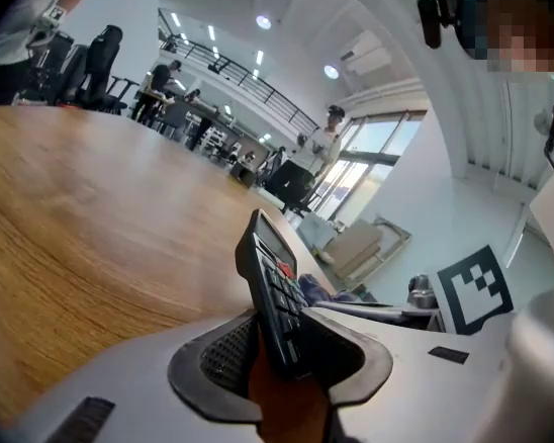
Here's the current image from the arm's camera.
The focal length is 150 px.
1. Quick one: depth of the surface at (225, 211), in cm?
31.4 centimeters.
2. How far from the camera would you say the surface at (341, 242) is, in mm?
2472 millimeters.
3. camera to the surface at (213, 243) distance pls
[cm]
19.2 centimeters.
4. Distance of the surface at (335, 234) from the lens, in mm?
2526 millimeters.
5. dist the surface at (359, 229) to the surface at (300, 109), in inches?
215.6 inches.
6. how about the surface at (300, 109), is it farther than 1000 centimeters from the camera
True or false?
False.
